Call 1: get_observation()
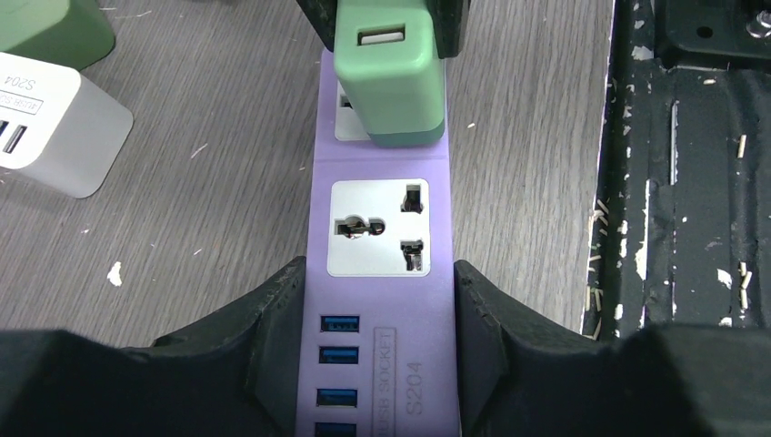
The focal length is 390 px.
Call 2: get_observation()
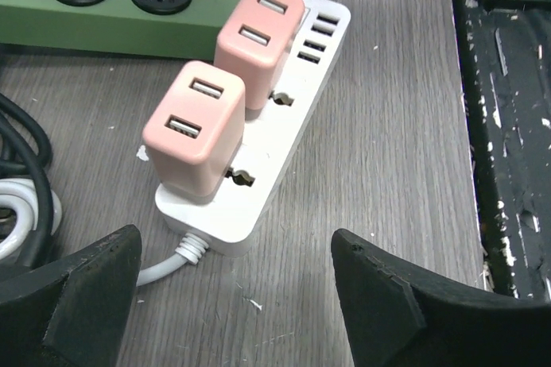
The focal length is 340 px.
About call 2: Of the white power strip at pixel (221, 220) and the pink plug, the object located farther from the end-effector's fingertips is the pink plug.
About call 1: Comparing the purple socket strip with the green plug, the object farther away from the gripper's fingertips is the green plug.
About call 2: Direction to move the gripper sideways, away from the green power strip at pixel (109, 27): right.
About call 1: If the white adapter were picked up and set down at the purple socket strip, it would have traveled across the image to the right.
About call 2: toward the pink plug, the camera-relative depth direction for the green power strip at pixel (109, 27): closer
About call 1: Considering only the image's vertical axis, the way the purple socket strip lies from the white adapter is down.
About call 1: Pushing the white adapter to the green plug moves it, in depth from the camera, closer
